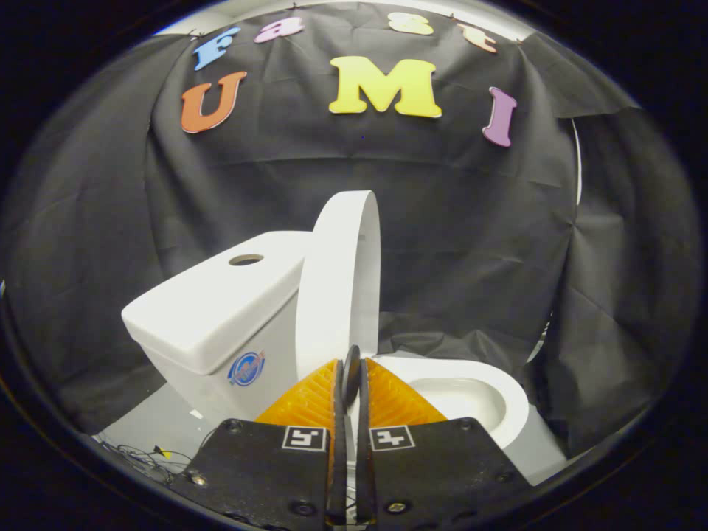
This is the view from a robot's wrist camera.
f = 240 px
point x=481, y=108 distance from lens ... 19 inches
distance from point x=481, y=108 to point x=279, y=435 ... 33 inches
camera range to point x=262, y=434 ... 2 inches
